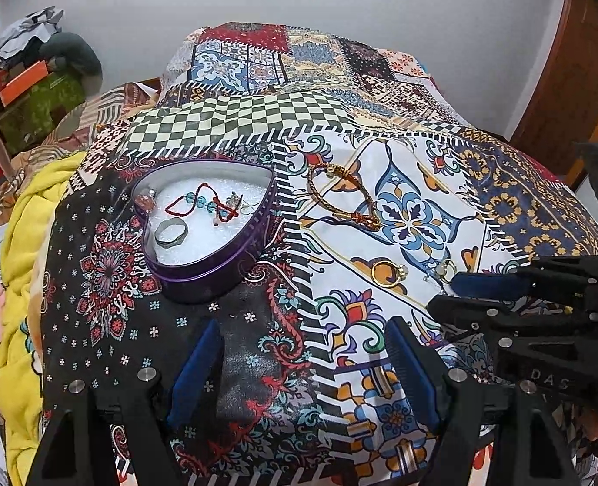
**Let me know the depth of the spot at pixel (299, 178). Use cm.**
22.4 centimetres.

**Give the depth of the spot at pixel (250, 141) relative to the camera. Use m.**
0.236 metres.

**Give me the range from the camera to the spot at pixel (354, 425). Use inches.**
4.1 inches.

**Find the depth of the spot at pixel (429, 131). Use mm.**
268 millimetres.

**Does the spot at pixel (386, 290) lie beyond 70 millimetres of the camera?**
Yes.

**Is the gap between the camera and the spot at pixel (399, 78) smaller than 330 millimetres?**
No.

